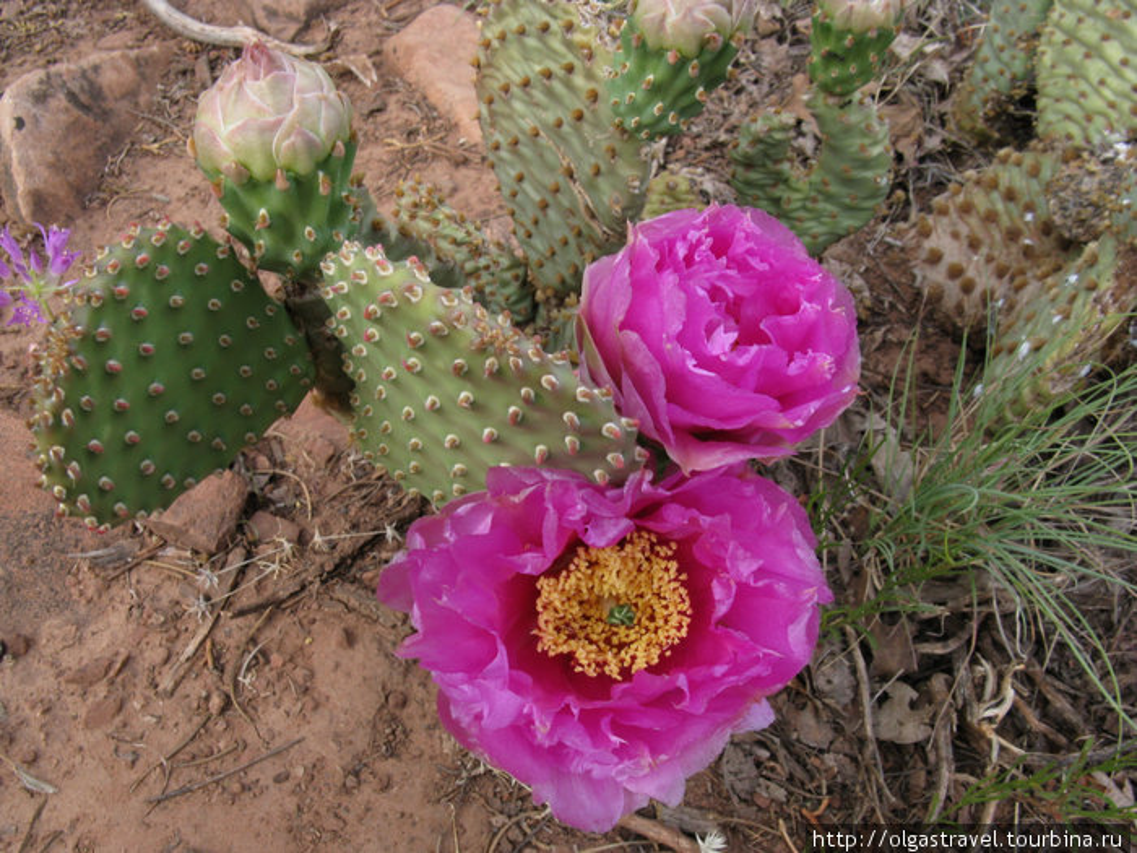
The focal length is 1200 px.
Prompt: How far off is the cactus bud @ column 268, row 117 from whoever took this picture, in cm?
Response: 20 cm

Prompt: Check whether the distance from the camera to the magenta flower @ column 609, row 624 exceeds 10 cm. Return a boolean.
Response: true

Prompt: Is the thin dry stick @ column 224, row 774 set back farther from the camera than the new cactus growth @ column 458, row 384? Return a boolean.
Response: true

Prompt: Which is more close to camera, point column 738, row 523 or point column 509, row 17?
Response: point column 738, row 523

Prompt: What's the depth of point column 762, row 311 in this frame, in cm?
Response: 21 cm

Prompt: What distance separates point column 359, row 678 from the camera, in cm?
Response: 28 cm

